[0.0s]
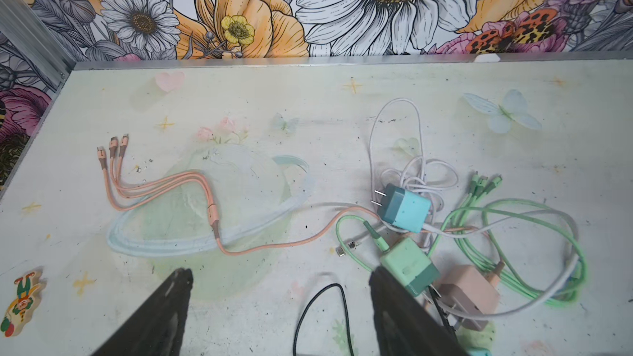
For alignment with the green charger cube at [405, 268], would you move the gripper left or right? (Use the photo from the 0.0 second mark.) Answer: right
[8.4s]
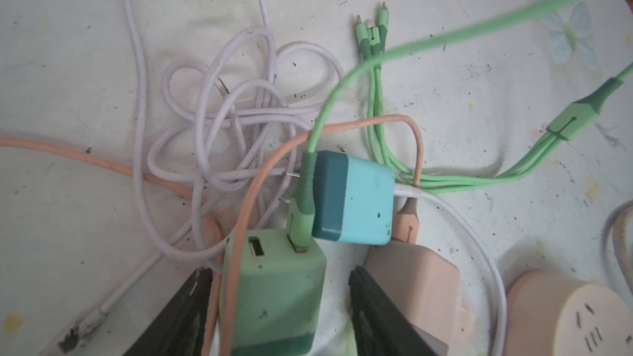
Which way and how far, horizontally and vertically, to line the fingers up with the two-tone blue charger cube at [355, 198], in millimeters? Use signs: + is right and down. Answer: (39, -10)
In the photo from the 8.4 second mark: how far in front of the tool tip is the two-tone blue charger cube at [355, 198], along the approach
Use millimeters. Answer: 36
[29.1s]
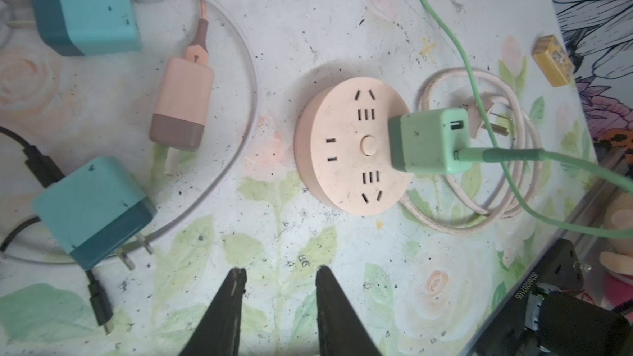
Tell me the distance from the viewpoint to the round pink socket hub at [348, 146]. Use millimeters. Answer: 181
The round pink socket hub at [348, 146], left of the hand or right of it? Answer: right
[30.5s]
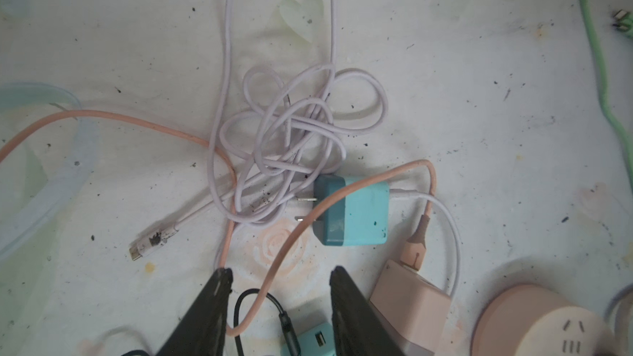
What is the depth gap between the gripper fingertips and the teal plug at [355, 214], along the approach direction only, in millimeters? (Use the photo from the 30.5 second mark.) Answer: 58
